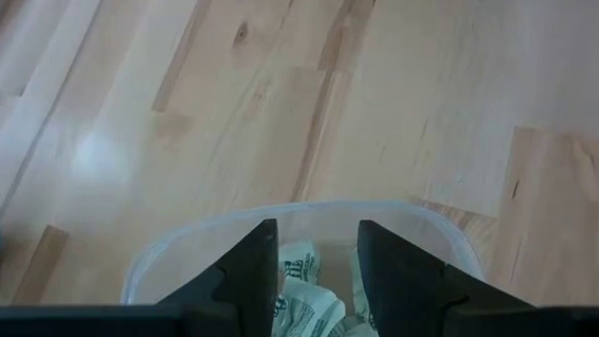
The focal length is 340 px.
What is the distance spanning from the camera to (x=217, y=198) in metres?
0.201

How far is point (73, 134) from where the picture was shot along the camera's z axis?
0.803 ft

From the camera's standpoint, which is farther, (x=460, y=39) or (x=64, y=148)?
(x=64, y=148)

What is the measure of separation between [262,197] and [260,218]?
0.040ft

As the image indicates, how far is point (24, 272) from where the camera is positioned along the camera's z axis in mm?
218

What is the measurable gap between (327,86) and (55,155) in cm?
20.2

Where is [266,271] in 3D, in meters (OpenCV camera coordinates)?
(-0.008, 0.024, 0.077)

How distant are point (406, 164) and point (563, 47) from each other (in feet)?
0.327

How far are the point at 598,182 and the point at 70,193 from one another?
0.301 meters

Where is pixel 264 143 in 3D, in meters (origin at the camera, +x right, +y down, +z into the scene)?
(-0.021, -0.015, 0.205)

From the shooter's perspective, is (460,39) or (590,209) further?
(460,39)

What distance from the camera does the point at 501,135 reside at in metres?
0.174

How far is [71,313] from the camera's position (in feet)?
0.111

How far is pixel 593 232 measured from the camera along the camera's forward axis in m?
0.152

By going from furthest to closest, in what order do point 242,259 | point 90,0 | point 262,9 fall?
point 90,0 → point 262,9 → point 242,259

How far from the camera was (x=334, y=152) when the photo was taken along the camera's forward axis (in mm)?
192

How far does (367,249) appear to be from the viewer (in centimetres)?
9.5

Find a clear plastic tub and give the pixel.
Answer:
(295, 208)
